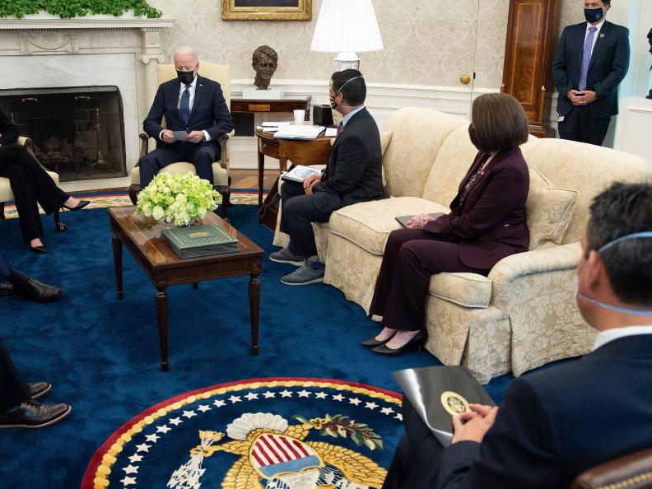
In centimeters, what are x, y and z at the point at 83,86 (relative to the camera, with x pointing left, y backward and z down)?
(226, -698, -148)

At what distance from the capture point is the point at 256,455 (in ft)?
8.94

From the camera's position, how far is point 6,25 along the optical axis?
6333 mm

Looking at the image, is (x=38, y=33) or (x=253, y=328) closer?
(x=253, y=328)

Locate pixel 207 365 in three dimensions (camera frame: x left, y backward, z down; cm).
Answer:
(54, -344, 56)

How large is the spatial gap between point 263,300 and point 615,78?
321 cm

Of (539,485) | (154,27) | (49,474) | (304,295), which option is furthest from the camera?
(154,27)

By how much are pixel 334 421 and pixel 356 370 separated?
0.48 meters

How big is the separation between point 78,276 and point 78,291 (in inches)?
9.8

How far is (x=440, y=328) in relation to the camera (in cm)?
344

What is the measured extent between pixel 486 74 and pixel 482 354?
407 centimetres

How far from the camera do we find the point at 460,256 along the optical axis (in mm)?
3384

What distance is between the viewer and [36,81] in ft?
22.2

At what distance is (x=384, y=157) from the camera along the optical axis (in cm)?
483

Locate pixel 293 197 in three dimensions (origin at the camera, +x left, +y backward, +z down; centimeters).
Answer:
(19, -449, -28)

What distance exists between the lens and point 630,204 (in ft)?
4.59

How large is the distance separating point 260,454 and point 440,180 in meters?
2.19

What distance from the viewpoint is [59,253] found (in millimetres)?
4941

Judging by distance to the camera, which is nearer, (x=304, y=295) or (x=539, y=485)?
(x=539, y=485)

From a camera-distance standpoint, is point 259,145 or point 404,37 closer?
point 259,145

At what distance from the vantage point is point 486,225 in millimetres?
3351

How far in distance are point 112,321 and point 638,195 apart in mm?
3067

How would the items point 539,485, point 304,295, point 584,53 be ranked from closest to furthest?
point 539,485 → point 304,295 → point 584,53
